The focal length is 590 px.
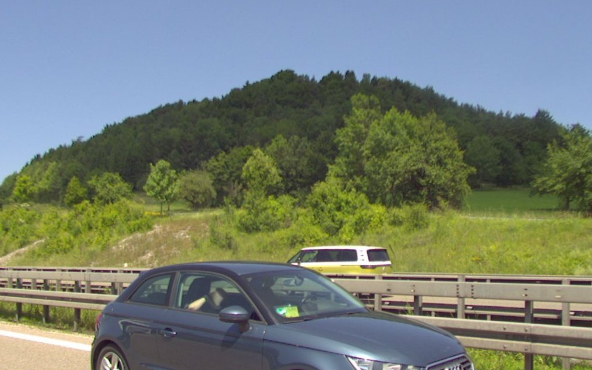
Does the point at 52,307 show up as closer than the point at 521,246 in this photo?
Yes

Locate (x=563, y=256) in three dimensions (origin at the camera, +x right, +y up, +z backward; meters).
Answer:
(12.30, -3.25, -27.72)

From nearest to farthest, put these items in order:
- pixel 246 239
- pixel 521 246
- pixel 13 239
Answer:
pixel 521 246 < pixel 246 239 < pixel 13 239

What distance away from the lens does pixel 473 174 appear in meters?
55.8

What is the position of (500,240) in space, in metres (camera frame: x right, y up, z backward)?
(10.87, -2.95, -31.92)

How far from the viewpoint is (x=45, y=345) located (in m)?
9.46

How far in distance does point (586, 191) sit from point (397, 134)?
56.4 feet

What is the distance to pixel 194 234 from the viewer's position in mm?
51213

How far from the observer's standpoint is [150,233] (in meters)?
56.4

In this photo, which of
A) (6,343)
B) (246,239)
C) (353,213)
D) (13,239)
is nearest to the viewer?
(6,343)

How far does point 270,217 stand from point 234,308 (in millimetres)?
40017

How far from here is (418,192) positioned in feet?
185

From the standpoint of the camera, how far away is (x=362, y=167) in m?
65.8

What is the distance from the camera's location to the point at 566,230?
30.9 meters

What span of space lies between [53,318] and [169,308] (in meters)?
10.0

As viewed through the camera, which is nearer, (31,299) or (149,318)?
(149,318)

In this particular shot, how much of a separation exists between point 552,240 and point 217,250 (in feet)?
76.0

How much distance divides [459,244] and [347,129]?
116ft

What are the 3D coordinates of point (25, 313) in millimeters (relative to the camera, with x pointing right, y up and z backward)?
(-6925, -3171, -14454)

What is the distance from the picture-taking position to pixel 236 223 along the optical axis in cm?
4648

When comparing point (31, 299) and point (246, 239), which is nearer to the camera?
point (31, 299)

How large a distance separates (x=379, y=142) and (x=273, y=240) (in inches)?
833

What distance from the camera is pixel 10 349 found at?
919cm
